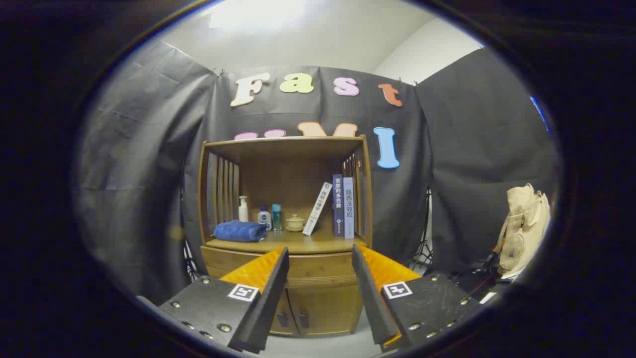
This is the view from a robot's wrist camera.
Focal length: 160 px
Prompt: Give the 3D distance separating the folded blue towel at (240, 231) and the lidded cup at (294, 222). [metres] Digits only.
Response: 0.254

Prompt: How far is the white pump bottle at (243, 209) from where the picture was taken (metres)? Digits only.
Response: 0.682

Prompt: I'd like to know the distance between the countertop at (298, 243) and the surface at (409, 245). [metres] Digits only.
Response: 0.905

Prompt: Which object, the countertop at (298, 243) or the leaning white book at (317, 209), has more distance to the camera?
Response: leaning white book

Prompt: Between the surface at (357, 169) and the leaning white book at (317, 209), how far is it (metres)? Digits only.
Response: 0.232

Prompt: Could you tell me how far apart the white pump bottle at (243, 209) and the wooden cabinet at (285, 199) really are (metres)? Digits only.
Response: 0.216

